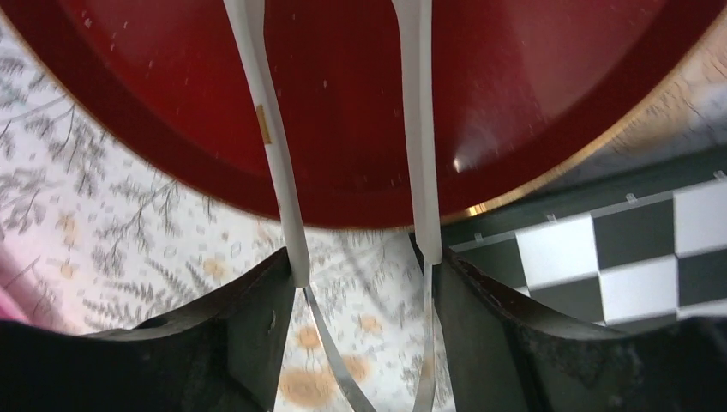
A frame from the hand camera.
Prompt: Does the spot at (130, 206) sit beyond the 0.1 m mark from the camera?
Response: yes

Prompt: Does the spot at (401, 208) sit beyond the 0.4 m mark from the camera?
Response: no

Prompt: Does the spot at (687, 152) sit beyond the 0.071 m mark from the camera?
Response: yes

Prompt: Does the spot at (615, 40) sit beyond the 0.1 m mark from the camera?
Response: yes

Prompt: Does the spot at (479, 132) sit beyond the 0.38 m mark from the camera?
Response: no

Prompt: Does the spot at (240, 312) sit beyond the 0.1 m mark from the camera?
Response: no

